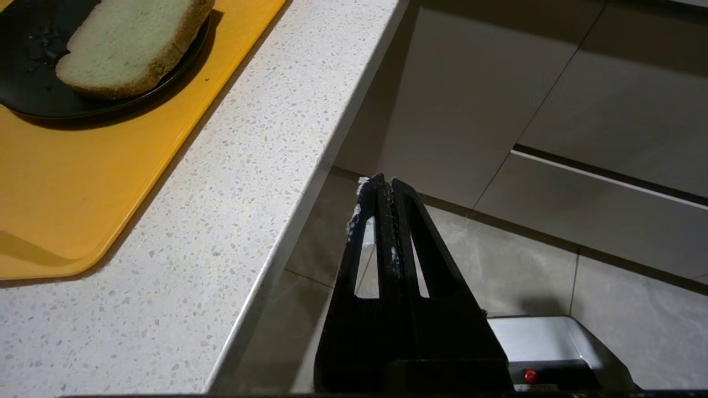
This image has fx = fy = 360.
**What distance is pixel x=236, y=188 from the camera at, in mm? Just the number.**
279

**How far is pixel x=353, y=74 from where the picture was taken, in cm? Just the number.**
32.5

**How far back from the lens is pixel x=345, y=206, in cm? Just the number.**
121.0

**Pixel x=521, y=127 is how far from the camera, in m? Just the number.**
0.714

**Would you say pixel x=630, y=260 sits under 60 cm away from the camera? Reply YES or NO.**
NO

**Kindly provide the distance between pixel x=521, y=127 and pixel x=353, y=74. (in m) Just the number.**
0.511

